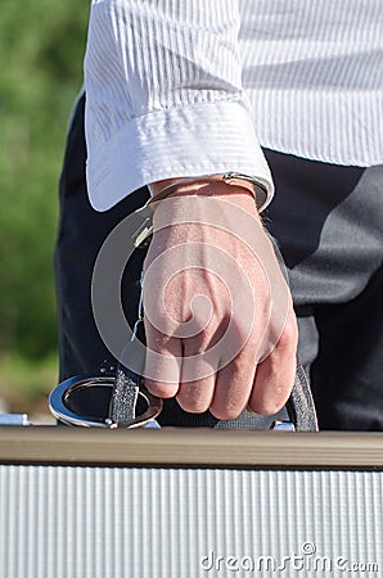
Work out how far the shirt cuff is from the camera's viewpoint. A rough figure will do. 35 inches.
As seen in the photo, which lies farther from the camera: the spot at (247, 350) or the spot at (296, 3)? The spot at (296, 3).
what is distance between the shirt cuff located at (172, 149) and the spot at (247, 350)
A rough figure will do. 5 inches.
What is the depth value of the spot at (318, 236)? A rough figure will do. 41 inches.
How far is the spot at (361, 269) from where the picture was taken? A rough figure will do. 42 inches.
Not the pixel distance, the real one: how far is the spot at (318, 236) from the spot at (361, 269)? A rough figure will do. 2 inches.
